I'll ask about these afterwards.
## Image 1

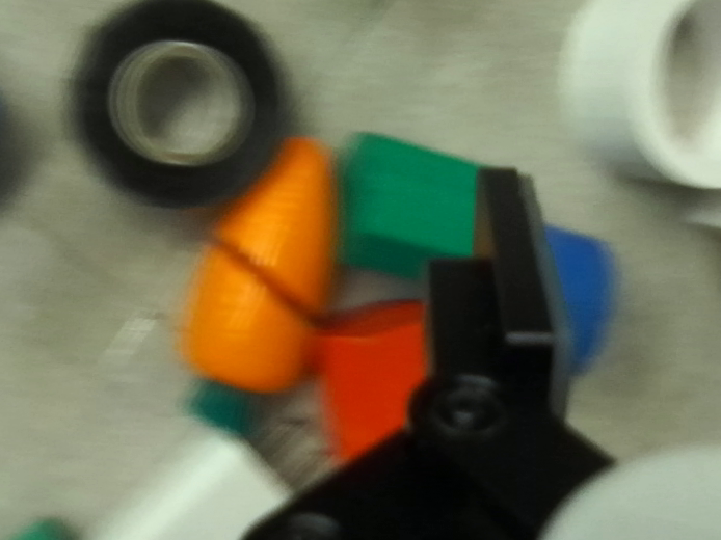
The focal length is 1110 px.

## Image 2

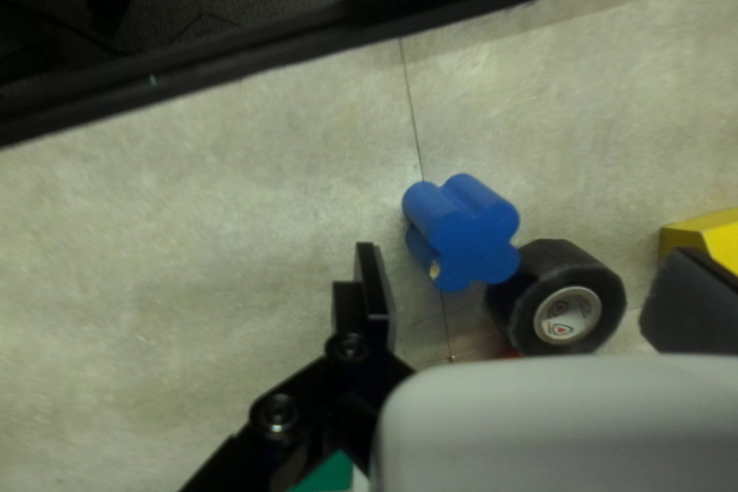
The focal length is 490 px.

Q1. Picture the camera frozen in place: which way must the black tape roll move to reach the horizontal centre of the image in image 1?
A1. right

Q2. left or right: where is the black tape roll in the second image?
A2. right

